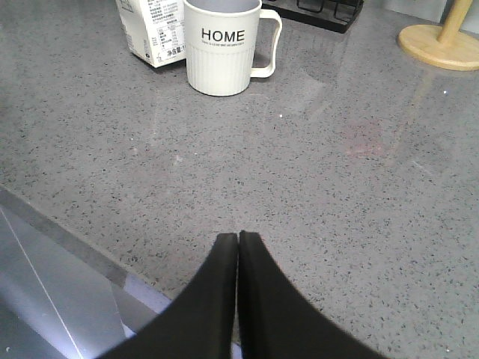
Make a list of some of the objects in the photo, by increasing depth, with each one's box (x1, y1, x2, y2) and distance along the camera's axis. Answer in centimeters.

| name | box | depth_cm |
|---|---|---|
| white mug | [183, 0, 282, 96] | 38.0 |
| white box | [116, 0, 186, 67] | 40.8 |
| wooden paper towel holder | [398, 0, 479, 71] | 56.4 |

